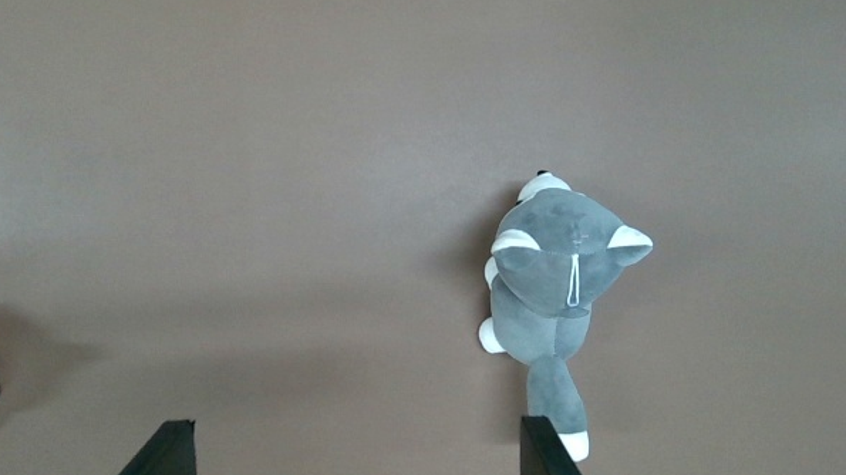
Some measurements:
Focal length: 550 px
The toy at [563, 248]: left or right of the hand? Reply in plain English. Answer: Going by the photo, right.
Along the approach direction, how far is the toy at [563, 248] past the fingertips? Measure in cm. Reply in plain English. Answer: The toy at [563, 248]: 30.9 centimetres.
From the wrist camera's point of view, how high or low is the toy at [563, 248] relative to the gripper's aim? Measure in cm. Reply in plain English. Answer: Go 0.4 centimetres up.
